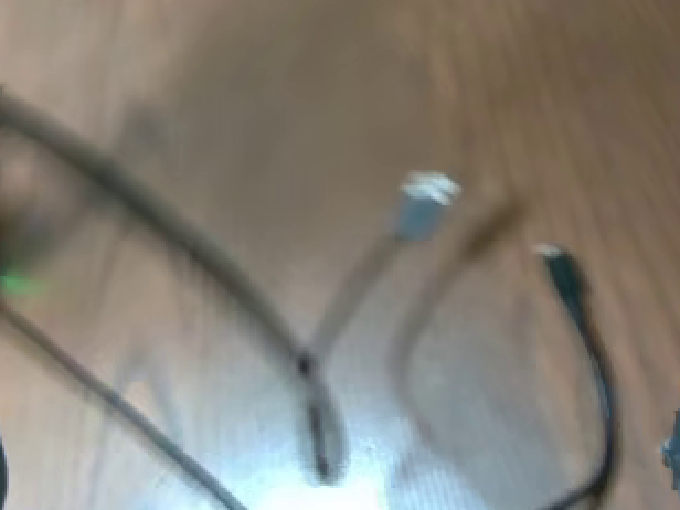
Question: Determine whether the surface at (310,100) is located at a distance greater than 30 centimeters from the camera. Answer yes or no.
Answer: yes

Question: Determine whether the surface at (418,60) is located at a distance greater than 18 centimeters from the camera. Answer yes or no.
Answer: yes

Question: Determine whether the surface at (539,113) is located at a distance greater than 90 centimeters from the camera. Answer yes or no.
Answer: no

Question: Determine whether the surface at (515,274) is located at a distance greater than 55 centimeters from the camera. Answer yes or no.
Answer: no

Question: Determine whether the surface at (7,122) is located at a distance greater than 100 centimeters from the camera. Answer yes or no.
Answer: no

Question: Determine whether the surface at (621,135) is located at a distance greater than 10 centimeters from the camera. Answer yes or no.
Answer: yes

Question: Say the depth of the surface at (429,405).
Answer: 33.6 centimeters

Question: Based on this photo, what's the distance between the surface at (621,135) and the surface at (429,405)?
Answer: 15.8 centimeters

